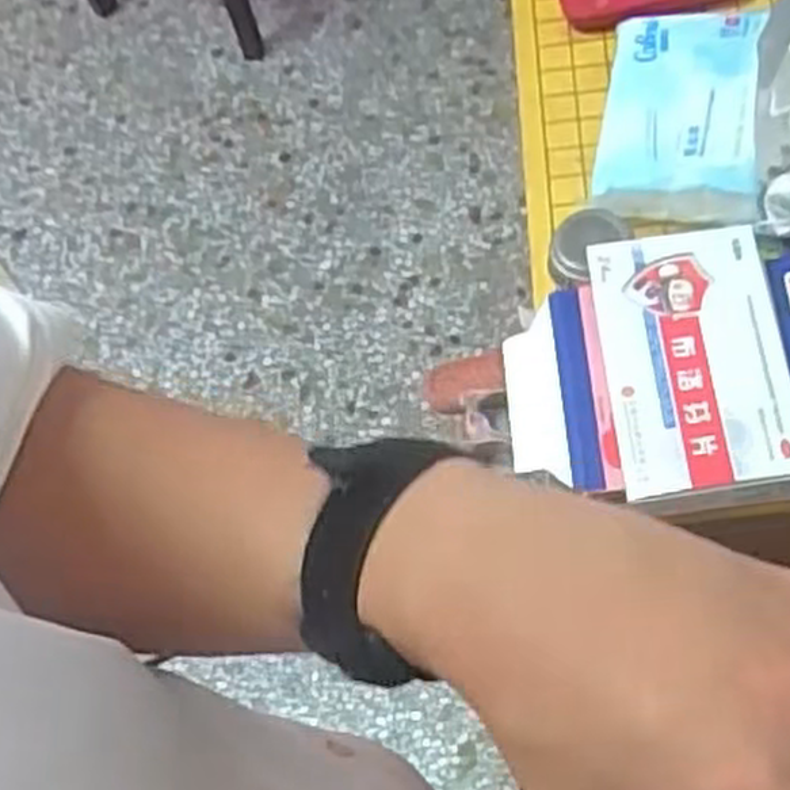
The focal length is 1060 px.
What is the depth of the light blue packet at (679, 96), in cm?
56.4
